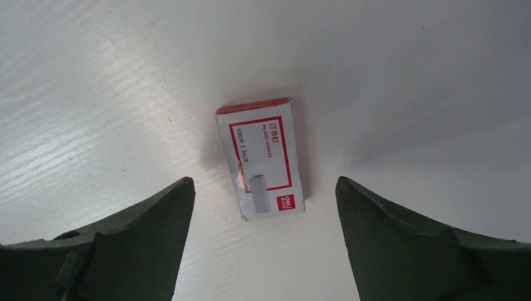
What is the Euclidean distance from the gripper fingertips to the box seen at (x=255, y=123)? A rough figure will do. 3 centimetres
